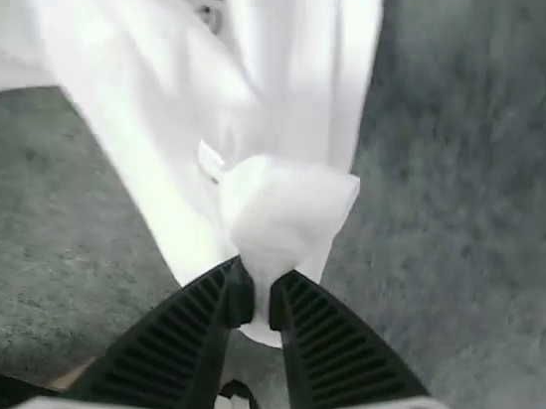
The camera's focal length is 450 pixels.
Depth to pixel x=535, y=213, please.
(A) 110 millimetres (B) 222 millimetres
B
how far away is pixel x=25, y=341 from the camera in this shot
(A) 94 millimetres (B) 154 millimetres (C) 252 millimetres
C
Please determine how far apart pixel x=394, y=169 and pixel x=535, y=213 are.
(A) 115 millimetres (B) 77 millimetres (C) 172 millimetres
B
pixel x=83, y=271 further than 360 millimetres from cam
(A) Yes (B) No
B
